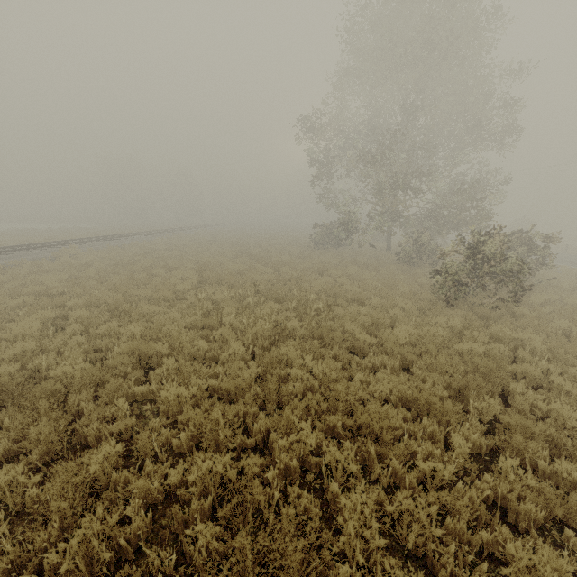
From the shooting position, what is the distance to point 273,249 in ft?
78.5

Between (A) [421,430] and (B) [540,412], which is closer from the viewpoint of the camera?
(A) [421,430]

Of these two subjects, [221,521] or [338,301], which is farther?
[338,301]

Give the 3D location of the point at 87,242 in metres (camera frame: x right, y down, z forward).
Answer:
(-16.06, -3.63, 23.00)

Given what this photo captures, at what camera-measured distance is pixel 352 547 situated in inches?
124

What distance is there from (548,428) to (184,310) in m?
9.32

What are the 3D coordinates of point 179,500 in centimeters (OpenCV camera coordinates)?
(-142, 277, 376)

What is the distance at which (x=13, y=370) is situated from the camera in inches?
225

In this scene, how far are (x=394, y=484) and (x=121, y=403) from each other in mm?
4545

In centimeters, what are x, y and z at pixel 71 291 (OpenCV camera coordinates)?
(-794, 12, 1056)

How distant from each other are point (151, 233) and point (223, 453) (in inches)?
1268

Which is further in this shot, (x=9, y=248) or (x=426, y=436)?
(x=9, y=248)

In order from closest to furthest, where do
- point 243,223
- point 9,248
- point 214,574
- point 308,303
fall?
point 214,574
point 308,303
point 9,248
point 243,223

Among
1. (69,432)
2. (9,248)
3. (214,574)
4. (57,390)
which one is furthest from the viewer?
(9,248)

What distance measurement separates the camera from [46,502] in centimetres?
334

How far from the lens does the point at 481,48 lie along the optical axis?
17031 millimetres

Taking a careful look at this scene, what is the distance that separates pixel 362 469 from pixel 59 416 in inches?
187

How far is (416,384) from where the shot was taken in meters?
6.13

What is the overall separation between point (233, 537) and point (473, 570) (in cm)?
260

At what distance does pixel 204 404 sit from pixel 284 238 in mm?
30205

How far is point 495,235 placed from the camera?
1100 cm

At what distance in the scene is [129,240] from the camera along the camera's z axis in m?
26.8
